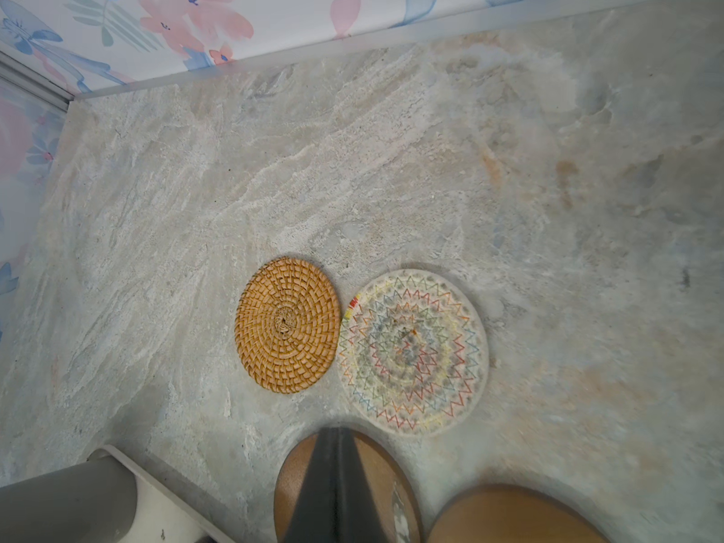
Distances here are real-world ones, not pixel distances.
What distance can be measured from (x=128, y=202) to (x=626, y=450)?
1.708ft

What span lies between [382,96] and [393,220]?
0.346 ft

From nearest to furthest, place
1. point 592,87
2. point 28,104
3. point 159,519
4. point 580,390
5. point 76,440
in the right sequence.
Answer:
1. point 580,390
2. point 592,87
3. point 159,519
4. point 76,440
5. point 28,104

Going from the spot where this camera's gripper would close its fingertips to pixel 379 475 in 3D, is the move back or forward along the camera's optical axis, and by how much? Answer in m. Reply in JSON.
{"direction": "forward", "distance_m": 0.107}

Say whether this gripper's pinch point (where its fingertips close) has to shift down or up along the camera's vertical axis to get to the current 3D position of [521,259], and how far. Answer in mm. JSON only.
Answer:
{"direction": "up", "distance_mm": 58}

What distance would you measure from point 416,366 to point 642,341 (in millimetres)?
122

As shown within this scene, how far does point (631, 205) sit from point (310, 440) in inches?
9.71

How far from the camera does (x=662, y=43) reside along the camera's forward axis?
199 mm

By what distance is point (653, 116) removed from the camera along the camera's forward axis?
19.4 centimetres

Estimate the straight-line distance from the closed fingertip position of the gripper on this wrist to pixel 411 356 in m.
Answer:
0.132

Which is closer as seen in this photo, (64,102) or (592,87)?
(592,87)

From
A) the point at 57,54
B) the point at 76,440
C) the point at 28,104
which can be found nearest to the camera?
the point at 76,440

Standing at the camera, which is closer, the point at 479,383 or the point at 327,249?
the point at 479,383

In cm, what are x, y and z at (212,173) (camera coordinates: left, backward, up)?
(16.7, -32.5, 10.2)

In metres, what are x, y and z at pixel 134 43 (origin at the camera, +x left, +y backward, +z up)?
(0.297, -0.370, 0.280)

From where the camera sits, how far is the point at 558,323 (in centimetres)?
19.3

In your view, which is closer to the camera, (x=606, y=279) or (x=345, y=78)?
(x=606, y=279)

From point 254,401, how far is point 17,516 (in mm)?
191

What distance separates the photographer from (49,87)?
1.641ft

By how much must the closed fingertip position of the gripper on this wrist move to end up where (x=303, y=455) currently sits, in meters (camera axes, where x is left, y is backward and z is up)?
(0.034, -0.128, -0.077)

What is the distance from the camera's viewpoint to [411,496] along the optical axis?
197 millimetres

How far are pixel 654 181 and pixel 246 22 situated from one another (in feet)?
1.223

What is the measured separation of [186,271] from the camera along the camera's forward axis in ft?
1.033

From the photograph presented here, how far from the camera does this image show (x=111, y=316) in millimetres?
350

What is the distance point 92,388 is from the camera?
1.120ft

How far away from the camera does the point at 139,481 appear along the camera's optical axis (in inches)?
11.26

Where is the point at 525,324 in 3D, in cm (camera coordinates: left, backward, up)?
(-10.0, -19.8, -3.1)
